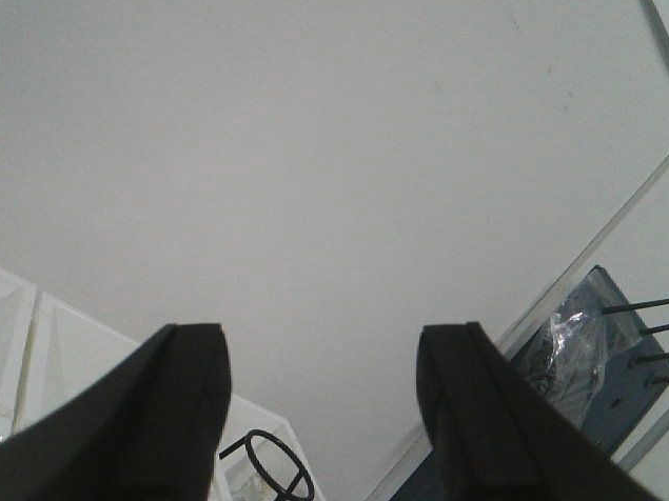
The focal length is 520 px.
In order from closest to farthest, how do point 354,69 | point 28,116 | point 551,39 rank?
point 28,116 < point 354,69 < point 551,39

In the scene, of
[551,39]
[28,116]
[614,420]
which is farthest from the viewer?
[614,420]

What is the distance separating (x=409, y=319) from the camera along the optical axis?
0.74 m

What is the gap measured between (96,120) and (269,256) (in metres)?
0.23

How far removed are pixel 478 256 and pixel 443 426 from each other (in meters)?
0.67

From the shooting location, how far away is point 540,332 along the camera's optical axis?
82.0 cm

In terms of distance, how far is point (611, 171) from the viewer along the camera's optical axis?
2.583ft

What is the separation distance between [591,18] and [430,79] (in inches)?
9.78

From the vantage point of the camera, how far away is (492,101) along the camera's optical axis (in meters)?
0.65

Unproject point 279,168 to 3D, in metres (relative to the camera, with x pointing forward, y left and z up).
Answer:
(0.568, 0.061, 0.090)

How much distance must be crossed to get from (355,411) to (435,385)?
680 millimetres

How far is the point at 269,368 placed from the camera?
2.179ft

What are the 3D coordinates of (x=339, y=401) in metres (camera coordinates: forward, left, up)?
(0.738, -0.006, -0.212)

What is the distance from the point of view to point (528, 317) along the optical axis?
2.729ft

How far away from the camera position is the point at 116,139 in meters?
0.49

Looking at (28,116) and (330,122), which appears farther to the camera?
(330,122)

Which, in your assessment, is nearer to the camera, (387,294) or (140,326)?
(140,326)

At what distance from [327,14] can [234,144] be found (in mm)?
165

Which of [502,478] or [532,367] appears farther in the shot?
[532,367]

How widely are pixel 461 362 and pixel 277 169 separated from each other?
0.48 m

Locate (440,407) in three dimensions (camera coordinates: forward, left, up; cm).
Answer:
(10.3, -2.0, -3.1)

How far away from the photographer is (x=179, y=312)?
0.58m

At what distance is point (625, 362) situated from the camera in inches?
36.34
